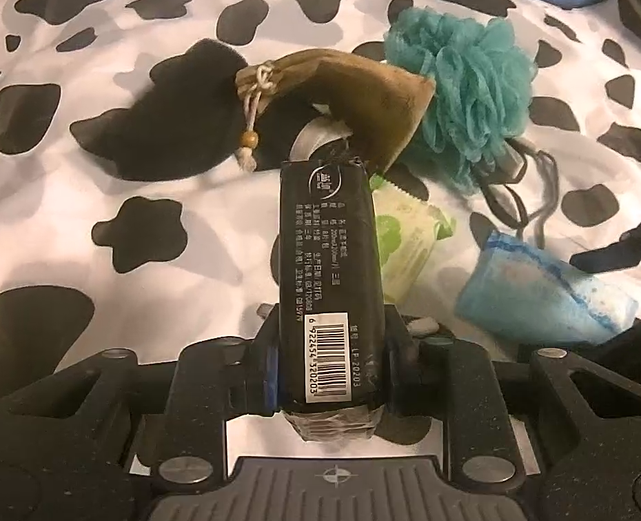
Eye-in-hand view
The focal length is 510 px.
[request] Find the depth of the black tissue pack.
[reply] ~12 centimeters.
